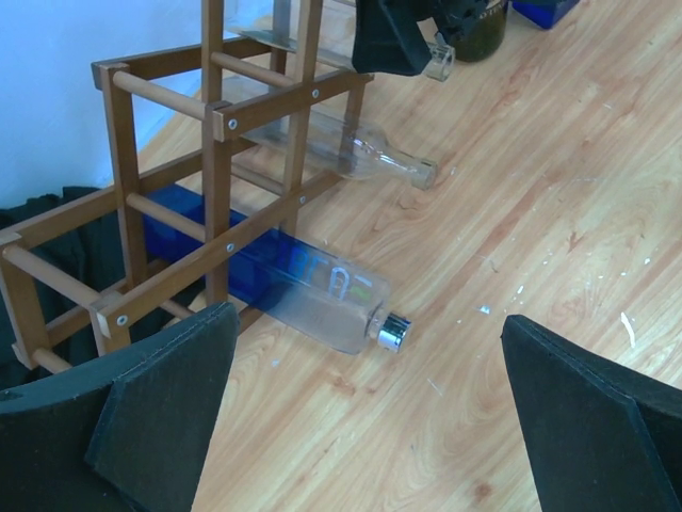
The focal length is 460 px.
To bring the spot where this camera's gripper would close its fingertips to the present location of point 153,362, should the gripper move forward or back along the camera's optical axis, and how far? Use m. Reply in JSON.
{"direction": "back", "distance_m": 0.051}

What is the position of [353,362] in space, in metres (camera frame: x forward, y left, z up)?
(0.488, -0.014, -0.112)

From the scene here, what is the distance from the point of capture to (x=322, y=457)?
0.471 metres

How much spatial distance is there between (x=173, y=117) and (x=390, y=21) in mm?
427

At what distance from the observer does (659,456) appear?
0.209 ft

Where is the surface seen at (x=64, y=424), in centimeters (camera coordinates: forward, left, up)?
(7.1, 4.1, -2.5)

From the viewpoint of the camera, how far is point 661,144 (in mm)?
459

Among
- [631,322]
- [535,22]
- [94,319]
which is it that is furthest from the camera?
[535,22]

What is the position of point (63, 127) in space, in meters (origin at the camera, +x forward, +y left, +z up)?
(0.575, 0.334, 0.155)

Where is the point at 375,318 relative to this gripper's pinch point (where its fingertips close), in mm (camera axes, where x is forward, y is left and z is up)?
(261, -22, -36)

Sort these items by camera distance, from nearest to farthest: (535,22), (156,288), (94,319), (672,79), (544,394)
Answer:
(544,394)
(94,319)
(156,288)
(672,79)
(535,22)

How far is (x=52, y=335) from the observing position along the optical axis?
1.356 feet

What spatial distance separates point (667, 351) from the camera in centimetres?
40.9

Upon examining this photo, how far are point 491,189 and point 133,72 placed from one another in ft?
1.180

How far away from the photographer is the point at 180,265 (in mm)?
346

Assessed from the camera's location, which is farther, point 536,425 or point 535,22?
point 535,22

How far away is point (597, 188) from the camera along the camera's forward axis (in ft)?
1.526

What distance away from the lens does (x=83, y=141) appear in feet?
1.988

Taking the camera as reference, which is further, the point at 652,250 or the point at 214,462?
the point at 214,462

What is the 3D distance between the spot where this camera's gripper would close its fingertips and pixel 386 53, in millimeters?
249

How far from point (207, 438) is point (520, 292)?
39.8 centimetres

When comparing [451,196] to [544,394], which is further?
[451,196]

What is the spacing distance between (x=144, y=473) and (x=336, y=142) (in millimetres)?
402

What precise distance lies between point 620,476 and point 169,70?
1.439 feet

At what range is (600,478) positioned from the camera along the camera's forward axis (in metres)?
0.081

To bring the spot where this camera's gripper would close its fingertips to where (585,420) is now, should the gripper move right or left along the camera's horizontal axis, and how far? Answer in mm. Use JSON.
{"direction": "right", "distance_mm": 39}

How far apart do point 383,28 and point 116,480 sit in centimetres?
31.1
